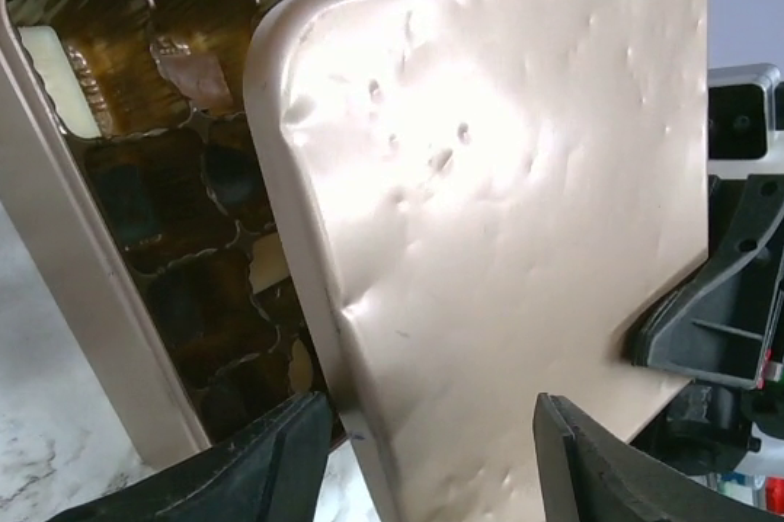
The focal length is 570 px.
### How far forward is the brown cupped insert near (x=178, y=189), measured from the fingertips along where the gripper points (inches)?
About 3.8 in, forward only.

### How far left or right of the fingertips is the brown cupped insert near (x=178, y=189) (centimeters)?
It's 9.6 cm left.

